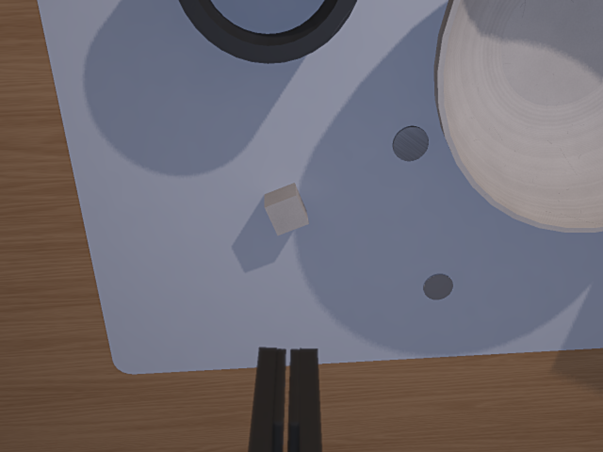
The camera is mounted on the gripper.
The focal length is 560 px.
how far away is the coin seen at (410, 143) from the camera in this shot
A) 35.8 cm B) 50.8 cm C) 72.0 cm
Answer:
A) 35.8 cm
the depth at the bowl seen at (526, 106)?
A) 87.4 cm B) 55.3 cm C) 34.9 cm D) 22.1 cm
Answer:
C) 34.9 cm
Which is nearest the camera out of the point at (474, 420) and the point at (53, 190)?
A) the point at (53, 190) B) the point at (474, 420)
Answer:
A) the point at (53, 190)
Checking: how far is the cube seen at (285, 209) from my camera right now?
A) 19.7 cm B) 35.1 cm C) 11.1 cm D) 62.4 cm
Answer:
B) 35.1 cm
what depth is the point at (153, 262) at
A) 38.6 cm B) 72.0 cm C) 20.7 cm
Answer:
A) 38.6 cm
